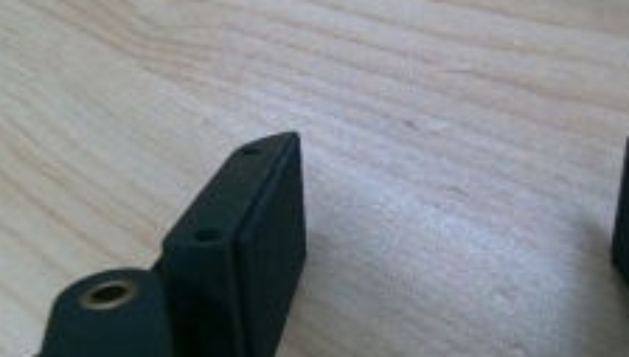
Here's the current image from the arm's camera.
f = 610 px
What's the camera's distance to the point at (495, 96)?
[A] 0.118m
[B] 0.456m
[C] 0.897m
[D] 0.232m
[A] 0.118m

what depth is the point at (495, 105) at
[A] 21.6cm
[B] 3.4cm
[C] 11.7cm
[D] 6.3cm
[C] 11.7cm

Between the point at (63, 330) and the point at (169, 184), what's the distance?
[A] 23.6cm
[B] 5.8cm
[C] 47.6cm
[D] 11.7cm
[B] 5.8cm

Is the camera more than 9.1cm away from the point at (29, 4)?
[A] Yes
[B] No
[A] Yes

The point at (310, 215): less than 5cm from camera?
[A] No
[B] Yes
[A] No

